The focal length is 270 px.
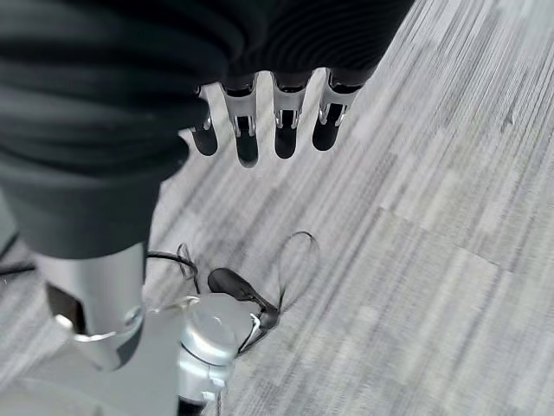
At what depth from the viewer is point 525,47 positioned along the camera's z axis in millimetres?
628

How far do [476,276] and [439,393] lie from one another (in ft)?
0.751

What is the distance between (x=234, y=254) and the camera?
61.4cm

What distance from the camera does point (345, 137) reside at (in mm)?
647

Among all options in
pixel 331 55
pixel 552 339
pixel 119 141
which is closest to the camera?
pixel 119 141

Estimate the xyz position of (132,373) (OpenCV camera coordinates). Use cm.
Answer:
(-11.1, 12.7, 23.1)

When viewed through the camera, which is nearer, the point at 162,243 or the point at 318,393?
the point at 318,393

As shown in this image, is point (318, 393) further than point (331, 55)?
Yes

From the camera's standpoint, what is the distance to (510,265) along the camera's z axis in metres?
0.528

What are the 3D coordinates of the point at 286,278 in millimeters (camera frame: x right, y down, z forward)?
(49, 123, 588)

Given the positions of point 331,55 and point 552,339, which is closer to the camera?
point 331,55

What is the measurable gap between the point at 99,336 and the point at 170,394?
22.4cm

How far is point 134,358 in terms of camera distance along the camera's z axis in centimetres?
24.2

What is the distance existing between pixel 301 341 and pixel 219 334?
0.941 feet

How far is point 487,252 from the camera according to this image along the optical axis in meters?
0.541

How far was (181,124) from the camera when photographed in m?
0.059

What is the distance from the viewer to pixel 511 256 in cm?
53.0

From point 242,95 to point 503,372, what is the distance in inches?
26.11

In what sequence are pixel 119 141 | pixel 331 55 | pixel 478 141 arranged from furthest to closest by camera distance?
pixel 478 141
pixel 331 55
pixel 119 141

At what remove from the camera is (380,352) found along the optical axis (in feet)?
1.754

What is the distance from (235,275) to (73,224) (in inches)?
21.47

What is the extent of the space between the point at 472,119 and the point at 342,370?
0.602 meters

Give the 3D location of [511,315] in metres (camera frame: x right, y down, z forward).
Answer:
(0.459, 0.176, 0.509)
